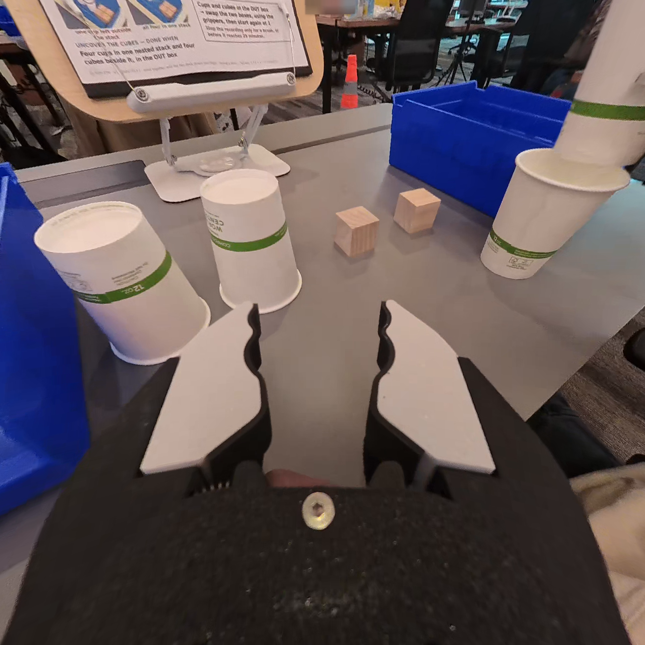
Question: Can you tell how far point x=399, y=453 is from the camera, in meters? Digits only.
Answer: 0.067

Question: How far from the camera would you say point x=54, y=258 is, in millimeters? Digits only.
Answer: 165

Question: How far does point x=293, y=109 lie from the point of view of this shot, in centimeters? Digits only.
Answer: 329.7

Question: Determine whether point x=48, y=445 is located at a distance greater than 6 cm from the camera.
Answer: yes

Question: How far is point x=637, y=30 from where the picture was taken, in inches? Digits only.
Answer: 6.9

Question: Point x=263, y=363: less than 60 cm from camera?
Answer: yes

